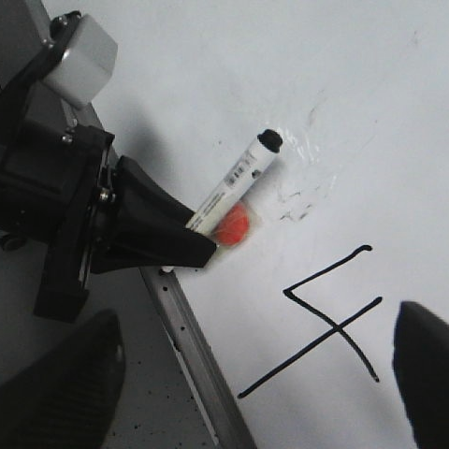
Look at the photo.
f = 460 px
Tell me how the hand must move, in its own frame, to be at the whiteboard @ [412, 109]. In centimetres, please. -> right by 8.5 cm, up by 3.6 cm, forward by 15.9 cm
